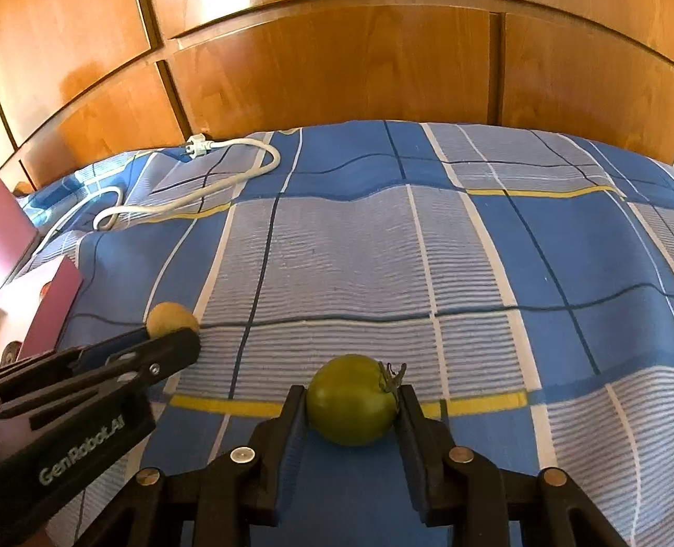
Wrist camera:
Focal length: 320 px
Range to the spot at pixel <349, 310> in cm? Number only. -> 15
I want to know how far the spot at pixel <218, 377> is from the spot at pixel <291, 162>. Use cm. Number only. -> 20
How much is the distance from the spot at pixel <108, 121> to the spot at pixel <349, 310> in cm? Number only. -> 45
From where this photo was taken, how far away is the spot at pixel <273, 108> in cm? Number only. -> 34
Is the spot at pixel <218, 377> nearer the camera than the spot at pixel <291, 162> is? -> Yes.
Distance of the spot at pixel <476, 156> from the lens in cm? Number only. -> 25
Tell me the distance from the viewpoint to the spot at pixel <108, 121>. Use cm. Number only. -> 33
